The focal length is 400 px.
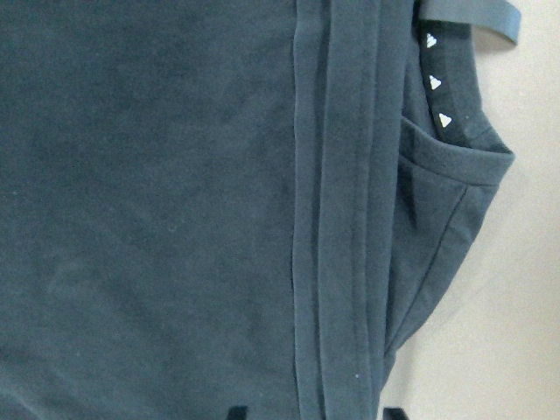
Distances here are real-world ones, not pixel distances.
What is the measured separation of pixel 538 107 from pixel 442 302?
0.348 feet

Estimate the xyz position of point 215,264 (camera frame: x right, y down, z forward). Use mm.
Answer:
(-31, 26, 190)

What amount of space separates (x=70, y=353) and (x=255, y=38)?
0.171 metres

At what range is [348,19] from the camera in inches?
7.35

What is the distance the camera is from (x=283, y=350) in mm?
194

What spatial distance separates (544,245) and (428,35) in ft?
0.383

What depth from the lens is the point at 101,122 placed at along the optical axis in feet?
0.606

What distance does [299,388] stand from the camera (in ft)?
0.634

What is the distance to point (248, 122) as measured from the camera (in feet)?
0.620

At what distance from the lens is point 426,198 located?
19.0 centimetres

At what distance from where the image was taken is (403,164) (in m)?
0.192

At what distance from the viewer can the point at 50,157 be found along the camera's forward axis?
0.182 m

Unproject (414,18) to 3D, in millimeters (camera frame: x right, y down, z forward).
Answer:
(63, -90, 191)

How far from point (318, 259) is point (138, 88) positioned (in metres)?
0.115

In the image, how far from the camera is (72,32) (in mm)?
181

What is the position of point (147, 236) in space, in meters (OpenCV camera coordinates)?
(-0.062, 0.013, 0.189)

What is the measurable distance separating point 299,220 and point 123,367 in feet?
0.355

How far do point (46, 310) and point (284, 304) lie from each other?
0.366ft
